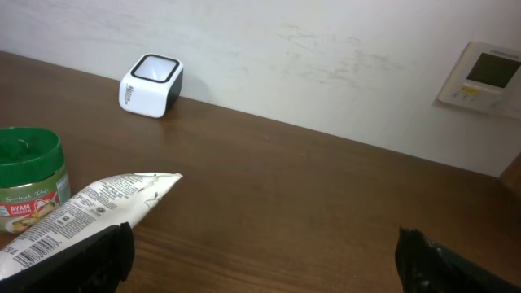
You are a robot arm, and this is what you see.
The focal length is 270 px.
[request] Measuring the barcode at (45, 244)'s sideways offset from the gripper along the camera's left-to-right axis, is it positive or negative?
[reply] negative
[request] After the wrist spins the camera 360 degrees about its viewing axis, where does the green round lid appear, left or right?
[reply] left
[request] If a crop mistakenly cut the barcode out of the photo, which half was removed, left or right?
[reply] left
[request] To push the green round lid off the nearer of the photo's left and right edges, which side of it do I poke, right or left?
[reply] right
